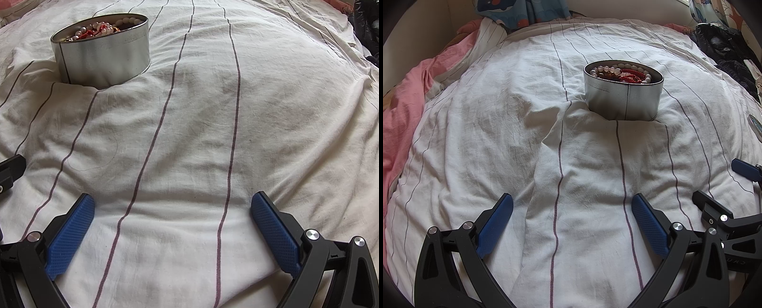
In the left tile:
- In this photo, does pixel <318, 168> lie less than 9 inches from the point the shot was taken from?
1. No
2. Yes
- 2
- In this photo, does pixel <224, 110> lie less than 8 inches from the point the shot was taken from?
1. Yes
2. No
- 1
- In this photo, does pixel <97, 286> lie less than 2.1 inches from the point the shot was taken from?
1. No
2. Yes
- 1
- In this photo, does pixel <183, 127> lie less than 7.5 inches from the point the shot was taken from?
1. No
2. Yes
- 2
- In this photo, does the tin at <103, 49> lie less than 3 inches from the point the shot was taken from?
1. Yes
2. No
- 2
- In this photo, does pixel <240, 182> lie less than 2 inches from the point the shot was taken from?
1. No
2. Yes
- 1
